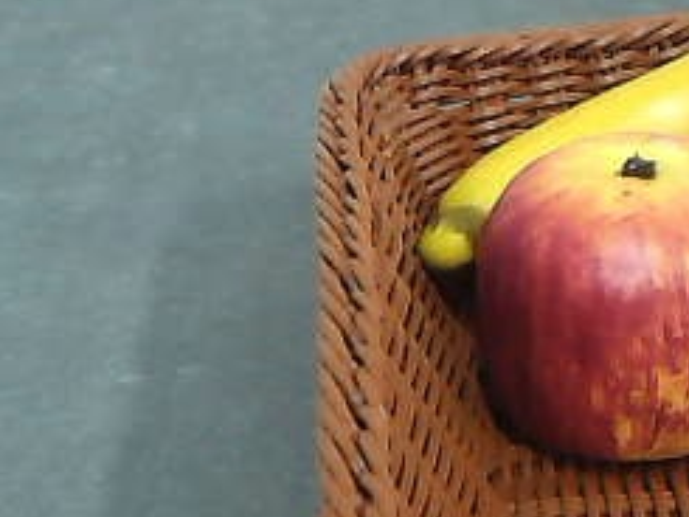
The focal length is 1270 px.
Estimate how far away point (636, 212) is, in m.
0.268
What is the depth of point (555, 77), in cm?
39.2
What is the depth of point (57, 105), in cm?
55.4
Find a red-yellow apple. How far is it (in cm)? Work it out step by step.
Position in the image: (631, 251)
Edges: (632, 133), (632, 459)
Span in the image = 459 - 133 = 326 px
Actual span: about 7.4 cm
Depth = focal length * actual span / span in the image = 1270 * 7.4 / 326 = 28.8 cm
